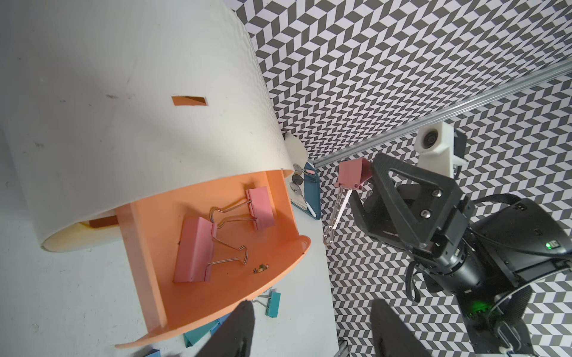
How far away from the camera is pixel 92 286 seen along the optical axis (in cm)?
24.9

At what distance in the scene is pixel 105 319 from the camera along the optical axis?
25.2 cm

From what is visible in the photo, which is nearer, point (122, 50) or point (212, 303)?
point (122, 50)

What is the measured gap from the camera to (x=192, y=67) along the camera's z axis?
15.3cm

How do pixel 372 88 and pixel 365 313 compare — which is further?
pixel 365 313

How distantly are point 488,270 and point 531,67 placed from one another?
29.06 inches

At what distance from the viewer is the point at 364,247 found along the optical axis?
0.839m

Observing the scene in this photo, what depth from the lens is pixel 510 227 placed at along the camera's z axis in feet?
0.658

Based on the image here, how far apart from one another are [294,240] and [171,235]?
161 mm

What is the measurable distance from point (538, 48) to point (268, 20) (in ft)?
2.343

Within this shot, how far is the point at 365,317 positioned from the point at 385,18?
0.895 m

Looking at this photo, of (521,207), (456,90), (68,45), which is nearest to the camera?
(68,45)

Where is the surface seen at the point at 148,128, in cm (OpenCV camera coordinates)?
(-10.0, -3.7, 13.2)

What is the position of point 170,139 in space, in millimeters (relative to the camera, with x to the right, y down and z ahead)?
(-88, -31, 136)

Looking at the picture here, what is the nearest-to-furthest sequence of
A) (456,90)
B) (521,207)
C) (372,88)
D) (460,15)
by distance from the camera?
1. (521,207)
2. (460,15)
3. (372,88)
4. (456,90)

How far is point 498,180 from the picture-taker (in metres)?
0.636

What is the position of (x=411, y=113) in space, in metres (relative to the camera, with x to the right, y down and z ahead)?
(0.408, -0.256, 0.730)

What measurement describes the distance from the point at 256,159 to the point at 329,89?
47.9 centimetres

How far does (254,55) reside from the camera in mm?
238

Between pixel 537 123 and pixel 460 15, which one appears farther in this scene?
pixel 537 123

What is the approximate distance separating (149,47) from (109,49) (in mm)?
22

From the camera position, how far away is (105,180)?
0.126 meters

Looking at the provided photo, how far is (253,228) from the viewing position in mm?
259
